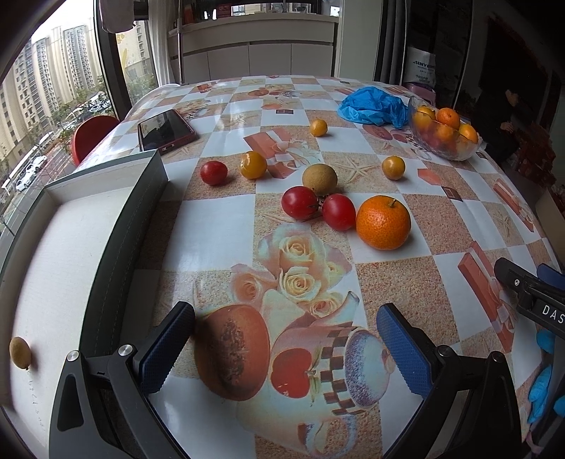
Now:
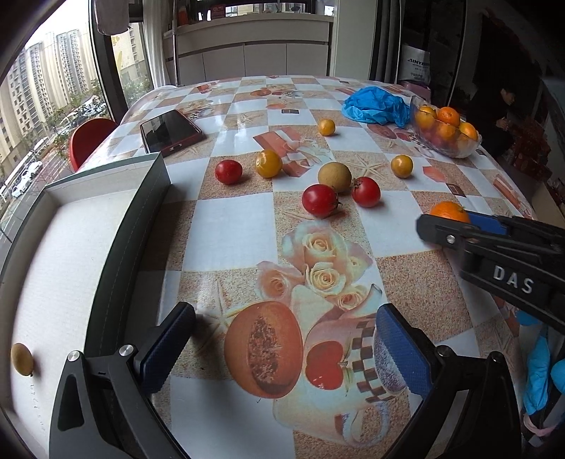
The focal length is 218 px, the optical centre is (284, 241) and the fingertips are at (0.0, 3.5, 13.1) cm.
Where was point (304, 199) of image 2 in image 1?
[284, 202]
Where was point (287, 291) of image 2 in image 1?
[259, 295]
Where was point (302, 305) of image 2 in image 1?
[272, 310]
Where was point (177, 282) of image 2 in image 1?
[156, 281]
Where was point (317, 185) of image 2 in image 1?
[297, 187]
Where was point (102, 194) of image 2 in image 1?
[101, 192]
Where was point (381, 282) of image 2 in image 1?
[360, 289]
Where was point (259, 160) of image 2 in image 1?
[243, 161]
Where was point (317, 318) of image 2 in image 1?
[287, 324]
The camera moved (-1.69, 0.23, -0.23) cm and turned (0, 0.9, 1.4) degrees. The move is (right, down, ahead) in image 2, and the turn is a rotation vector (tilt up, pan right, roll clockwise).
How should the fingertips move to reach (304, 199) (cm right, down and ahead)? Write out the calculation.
Same point in image 1: (284, 202)
Lens distortion: small
Corrected for the turn = (284, 202) rotated by (0, -0.9, -1.4) degrees = (280, 202)
Shift in x = 280 − 304 = -24 px
Pixels from centre = 280 − 284 = -4 px
Depth = (focal length × move right − pixels from centre × move ahead) / shift = (218 × (-1.69) − (-4) × (-0.23)) / (-24) = (-368.42 − 0.92) / (-24) = -369.34 / (-24) = 15.4 cm
Right of the camera = (x − centre x) × depth / focal length = (304 − 284) × 15.4 / 218 = 1.4 cm
Down from the camera = (y − centre y) × depth / focal length = (199 − 241) × 15.4 / 218 = -3.0 cm
Offset = (right, down, depth) − fingertips = (1.4, -3.0, 15.4) − (0.0, 3.5, 13.1) = (1.4, -6.5, 2.3) cm
If I closed now, would that point be between the fingertips? no
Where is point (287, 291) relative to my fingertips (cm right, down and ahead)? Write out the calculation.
Same point in image 1: (259, 295)
Lens distortion: small
Corrected for the turn = (259, 295) rotated by (0, -0.9, -1.4) degrees = (257, 296)
Shift in x = 257 − 287 = -30 px
Pixels from centre = 257 − 284 = -27 px
Depth = (focal length × move right − pixels from centre × move ahead) / shift = (218 × (-1.69) − (-27) × (-0.23)) / (-30) = (-368.42 − 6.21) / (-30) = -374.63 / (-30) = 12.5 cm
Right of the camera = (x − centre x) × depth / focal length = (287 − 284) × 12.5 / 218 = 0.2 cm
Down from the camera = (y − centre y) × depth / focal length = (291 − 241) × 12.5 / 218 = 2.9 cm
Offset = (right, down, depth) − fingertips = (0.2, 2.9, 12.5) − (0.0, 3.5, 13.1) = (0.2, -0.6, -0.6) cm
If I closed now, would that point be between the fingertips? yes
